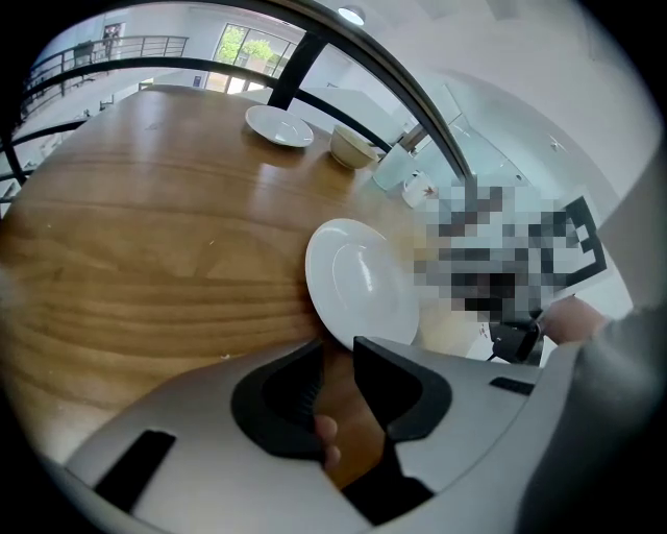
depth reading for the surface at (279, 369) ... 6 centimetres
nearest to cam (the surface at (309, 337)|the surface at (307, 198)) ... the surface at (309, 337)
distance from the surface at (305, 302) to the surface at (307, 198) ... 12 centimetres
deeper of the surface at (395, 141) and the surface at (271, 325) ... the surface at (395, 141)
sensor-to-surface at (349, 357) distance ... 12 centimetres
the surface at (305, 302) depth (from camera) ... 12 centimetres
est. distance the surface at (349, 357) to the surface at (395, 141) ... 267 centimetres
